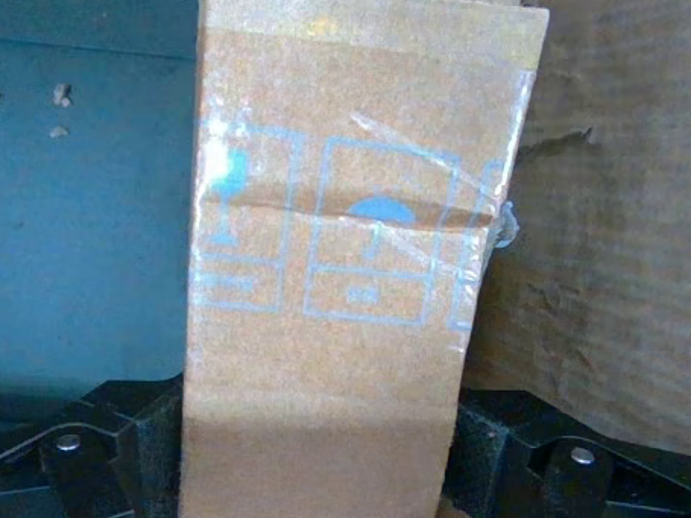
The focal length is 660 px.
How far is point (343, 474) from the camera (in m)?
0.131
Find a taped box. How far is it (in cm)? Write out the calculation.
Location: (342, 350)
Endpoints: (190, 300), (472, 312)
Size in the image = √((472 - 190)² + (312 - 300)²) = 282 px
Real size ≈ 5.3 cm
Distance from the camera = focal length × real size / size in the image = 660 × 5.3 / 282 = 12.4 cm
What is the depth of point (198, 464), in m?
0.131
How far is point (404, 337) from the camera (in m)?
0.124
